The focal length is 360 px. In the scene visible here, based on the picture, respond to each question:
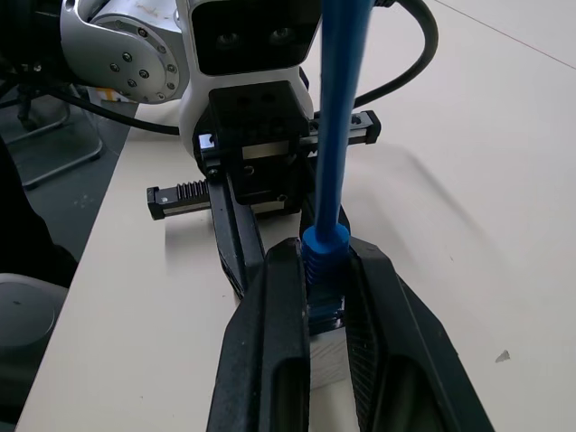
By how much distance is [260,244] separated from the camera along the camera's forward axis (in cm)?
12.9

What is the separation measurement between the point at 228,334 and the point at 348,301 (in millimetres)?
30

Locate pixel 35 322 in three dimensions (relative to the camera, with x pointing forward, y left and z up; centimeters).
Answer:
(28.5, 20.5, -8.7)

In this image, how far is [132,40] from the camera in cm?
19.8

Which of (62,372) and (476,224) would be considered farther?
(476,224)

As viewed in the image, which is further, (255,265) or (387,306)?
(255,265)

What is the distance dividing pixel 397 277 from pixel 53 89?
265 millimetres

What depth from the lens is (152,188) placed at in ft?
0.564

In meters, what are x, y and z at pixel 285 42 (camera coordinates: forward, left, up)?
(0.127, 0.001, 0.062)

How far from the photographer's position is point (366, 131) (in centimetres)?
18.9

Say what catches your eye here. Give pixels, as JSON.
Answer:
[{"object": "blue cable", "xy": [337, 117]}]

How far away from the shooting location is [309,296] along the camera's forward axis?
3.48 inches

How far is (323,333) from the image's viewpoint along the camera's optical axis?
9.6 cm

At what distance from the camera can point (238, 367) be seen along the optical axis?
60mm

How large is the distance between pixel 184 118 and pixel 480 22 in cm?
40.6

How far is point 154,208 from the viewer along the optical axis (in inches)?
6.60

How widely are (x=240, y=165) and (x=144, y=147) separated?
137mm

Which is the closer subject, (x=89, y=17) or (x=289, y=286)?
(x=289, y=286)
